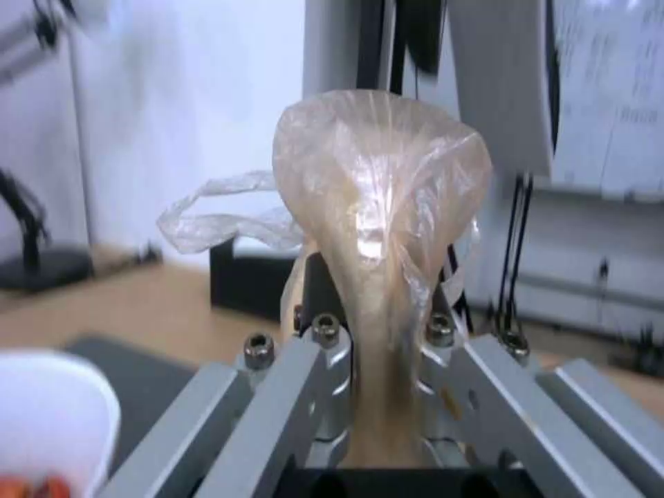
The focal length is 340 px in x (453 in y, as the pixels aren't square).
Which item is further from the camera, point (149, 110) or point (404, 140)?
point (149, 110)

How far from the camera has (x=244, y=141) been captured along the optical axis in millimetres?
661

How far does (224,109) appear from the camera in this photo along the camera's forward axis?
66.0 centimetres

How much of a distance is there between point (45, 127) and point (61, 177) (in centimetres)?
8.4

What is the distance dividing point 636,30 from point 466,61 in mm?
1424

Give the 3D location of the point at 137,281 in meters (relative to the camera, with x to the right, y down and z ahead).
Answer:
(-0.376, 0.049, 0.644)

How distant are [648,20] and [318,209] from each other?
2.961m

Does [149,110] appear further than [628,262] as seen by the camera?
No

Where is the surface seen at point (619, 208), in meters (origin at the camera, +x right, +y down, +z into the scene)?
(2.051, -0.206, 2.409)

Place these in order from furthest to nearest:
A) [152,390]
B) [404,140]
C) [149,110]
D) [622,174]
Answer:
[622,174] > [149,110] > [152,390] > [404,140]

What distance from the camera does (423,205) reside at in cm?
11.1

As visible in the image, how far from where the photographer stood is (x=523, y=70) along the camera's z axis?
1.315m

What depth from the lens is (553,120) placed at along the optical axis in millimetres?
1390

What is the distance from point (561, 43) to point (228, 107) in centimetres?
245.5

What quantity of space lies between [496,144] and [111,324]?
5.287ft

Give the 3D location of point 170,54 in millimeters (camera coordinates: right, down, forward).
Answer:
(-327, -288, 672)

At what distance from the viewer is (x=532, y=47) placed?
1.250 meters

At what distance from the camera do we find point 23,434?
0.896 ft

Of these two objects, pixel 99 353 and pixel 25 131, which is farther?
pixel 25 131

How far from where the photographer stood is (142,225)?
0.761 meters

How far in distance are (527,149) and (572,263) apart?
1566 mm

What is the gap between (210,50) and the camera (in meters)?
0.648

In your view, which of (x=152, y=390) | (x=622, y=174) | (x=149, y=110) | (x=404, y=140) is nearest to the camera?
(x=404, y=140)
